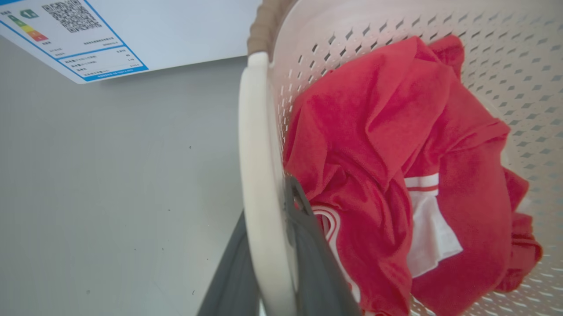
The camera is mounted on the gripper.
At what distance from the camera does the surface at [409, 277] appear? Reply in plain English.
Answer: From the viewpoint of this photo, the surface at [409, 277] is 13.7 cm away.
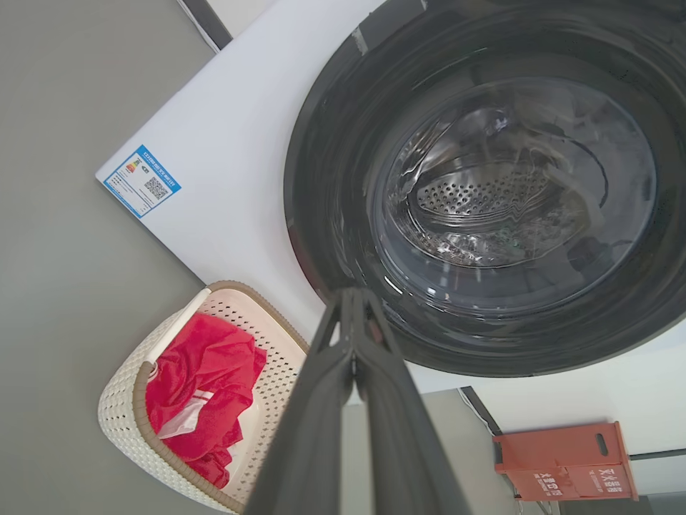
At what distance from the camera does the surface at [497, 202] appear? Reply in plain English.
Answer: From the viewpoint of this photo, the surface at [497, 202] is 46.0 cm away.
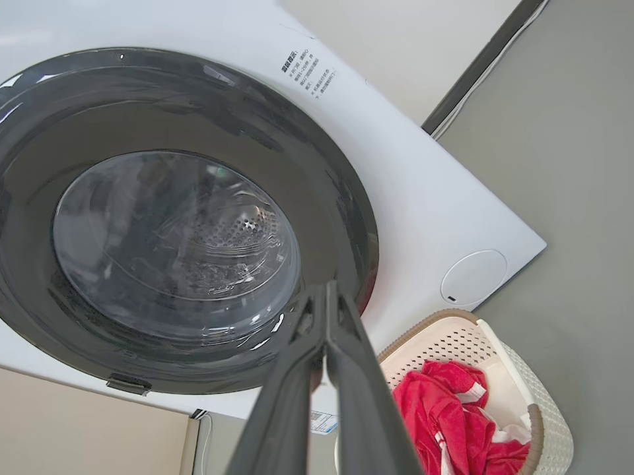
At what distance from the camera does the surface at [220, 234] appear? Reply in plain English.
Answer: From the viewpoint of this photo, the surface at [220, 234] is 47.4 cm away.
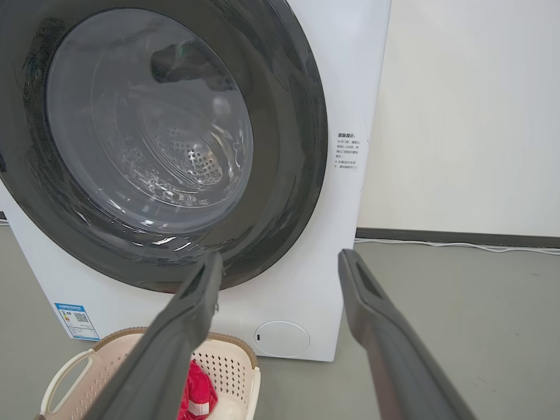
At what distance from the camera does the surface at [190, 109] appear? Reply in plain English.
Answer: From the viewpoint of this photo, the surface at [190, 109] is 43.3 cm away.
